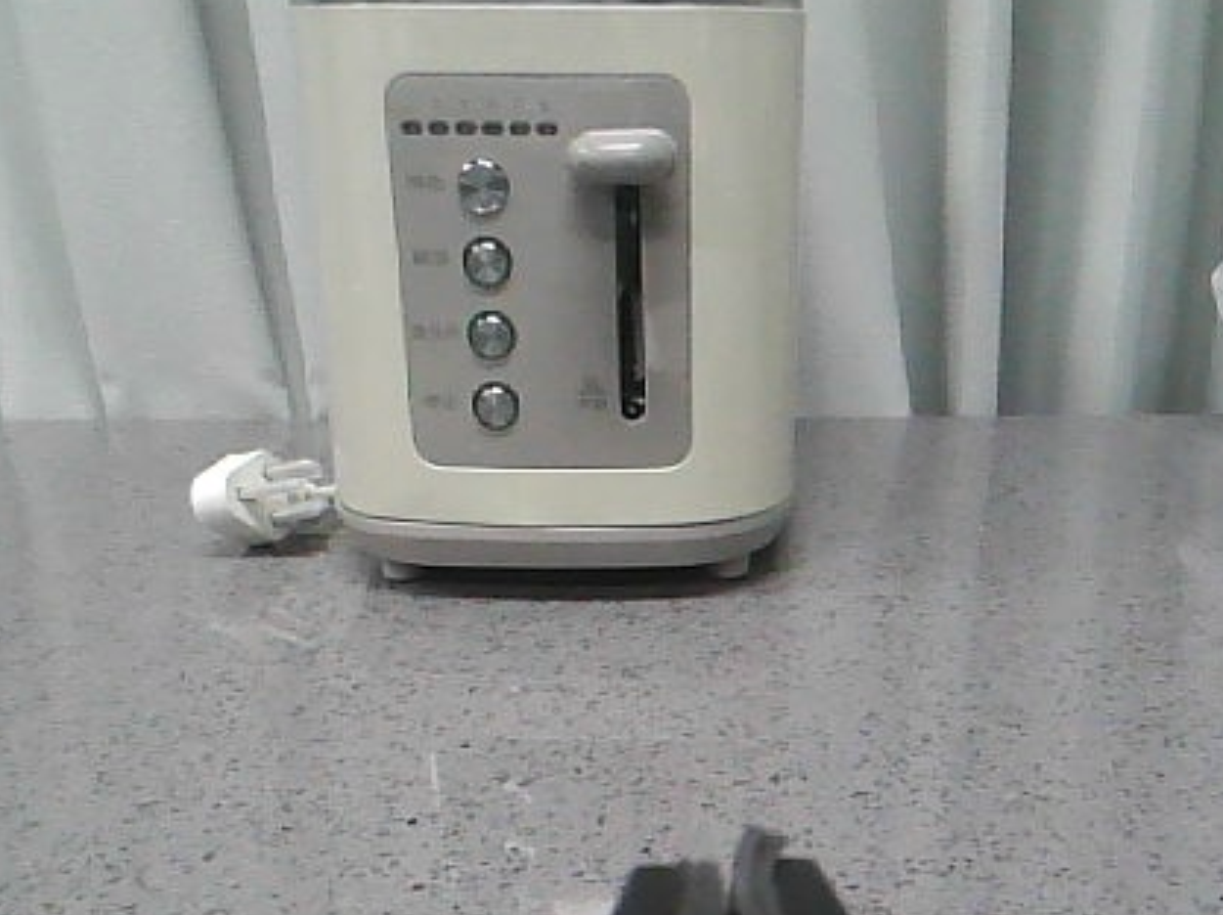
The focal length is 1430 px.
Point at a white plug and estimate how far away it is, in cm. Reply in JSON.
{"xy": [253, 497], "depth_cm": 48.0}
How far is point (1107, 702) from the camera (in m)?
0.38
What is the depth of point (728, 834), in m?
0.32
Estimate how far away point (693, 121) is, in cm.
39.7
